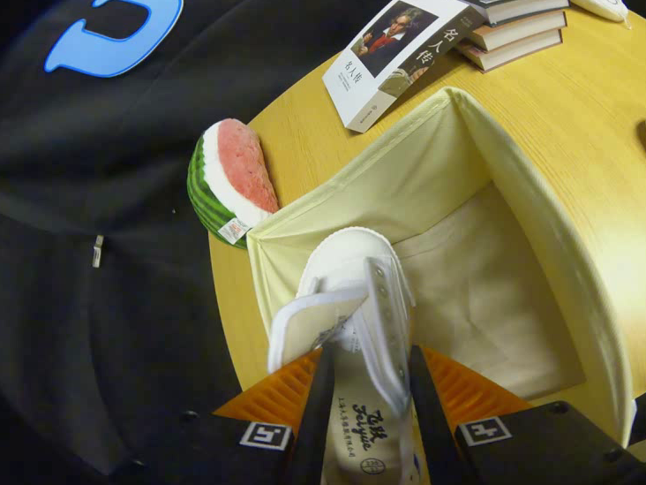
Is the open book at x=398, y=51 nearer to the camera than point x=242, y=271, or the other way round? the open book at x=398, y=51
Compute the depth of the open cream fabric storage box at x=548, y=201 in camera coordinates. 10.8 cm
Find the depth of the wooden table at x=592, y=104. 19.4 cm
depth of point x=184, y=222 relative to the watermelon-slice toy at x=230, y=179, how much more 51.7 cm
